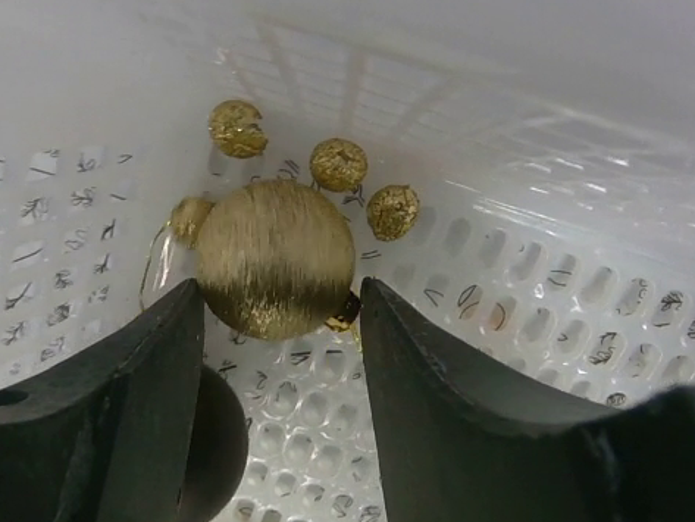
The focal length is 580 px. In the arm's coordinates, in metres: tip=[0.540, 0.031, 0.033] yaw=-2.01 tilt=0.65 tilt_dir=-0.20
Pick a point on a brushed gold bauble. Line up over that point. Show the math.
Brushed gold bauble: at (272, 261)
Going straight down, the gripper lands at: (278, 295)
Error right in the picture ≈ 0.002 m
Error up in the picture ≈ 0.015 m
Picture right, in the arm's axes = (cos(yaw), sin(yaw)) = (cos(-2.01), sin(-2.01)) = (-0.425, -0.905)
Picture up, in the arm's axes = (-sin(yaw), cos(yaw)) = (0.905, -0.425)
Move = error right × picture right + error up × picture up = 0.002 × (-0.425, -0.905) + 0.015 × (0.905, -0.425) = (0.013, -0.008) m
Target = tip + move = (0.540, 0.031) + (0.013, -0.008) = (0.553, 0.023) m
Distance to move = √(0.013² + (-0.008)²) = 0.015 m
Lined up already (within 0.02 m)? 0.015 < 0.02, so yes
